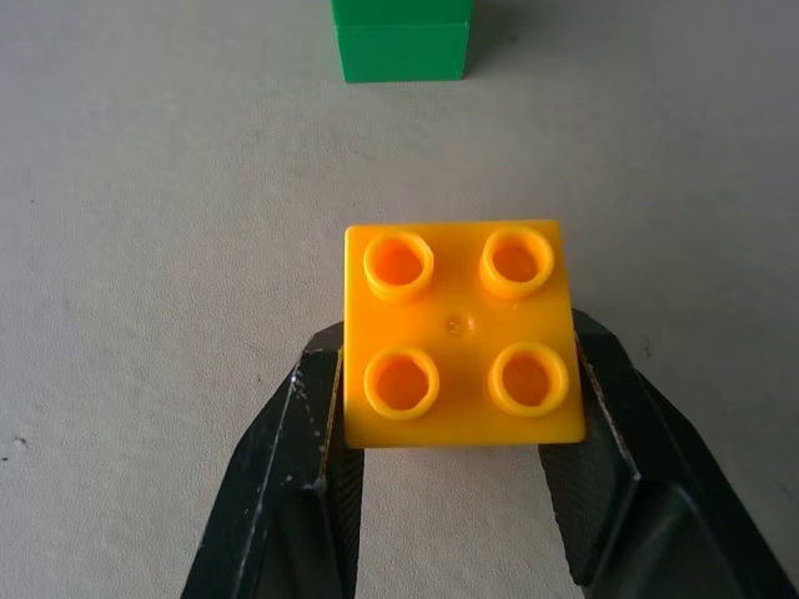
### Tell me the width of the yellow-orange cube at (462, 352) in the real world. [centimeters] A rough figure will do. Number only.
3

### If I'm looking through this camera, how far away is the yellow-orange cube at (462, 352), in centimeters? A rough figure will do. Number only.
7

